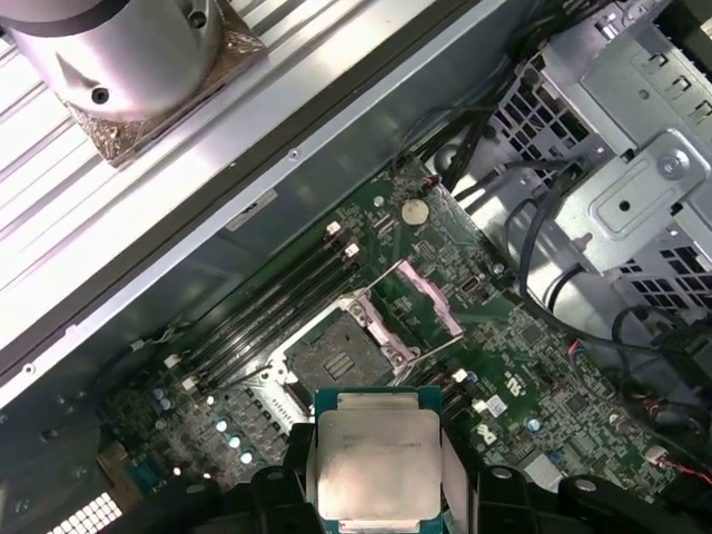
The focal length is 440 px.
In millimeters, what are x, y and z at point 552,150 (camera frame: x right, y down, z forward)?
(135, -82, 298)

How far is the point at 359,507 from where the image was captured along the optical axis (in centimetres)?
15.2

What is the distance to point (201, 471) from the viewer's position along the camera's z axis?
0.317 m

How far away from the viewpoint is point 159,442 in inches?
12.58

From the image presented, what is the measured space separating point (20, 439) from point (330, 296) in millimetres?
195

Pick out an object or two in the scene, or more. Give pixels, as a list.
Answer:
- cpu cover (441,304)

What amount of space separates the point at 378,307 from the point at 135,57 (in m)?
0.243

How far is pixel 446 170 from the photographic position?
341 mm

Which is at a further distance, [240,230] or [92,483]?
[92,483]

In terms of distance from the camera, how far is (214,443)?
31.8 centimetres

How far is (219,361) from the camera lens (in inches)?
12.58

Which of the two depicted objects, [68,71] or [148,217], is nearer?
[68,71]

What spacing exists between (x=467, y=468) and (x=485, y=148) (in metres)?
0.285

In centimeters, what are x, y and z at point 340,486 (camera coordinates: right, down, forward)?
(-0.4, 7.4, 15.2)

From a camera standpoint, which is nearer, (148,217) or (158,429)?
(158,429)

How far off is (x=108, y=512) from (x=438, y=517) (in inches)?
9.01

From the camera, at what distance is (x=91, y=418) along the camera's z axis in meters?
0.274

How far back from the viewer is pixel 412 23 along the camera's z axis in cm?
18.3
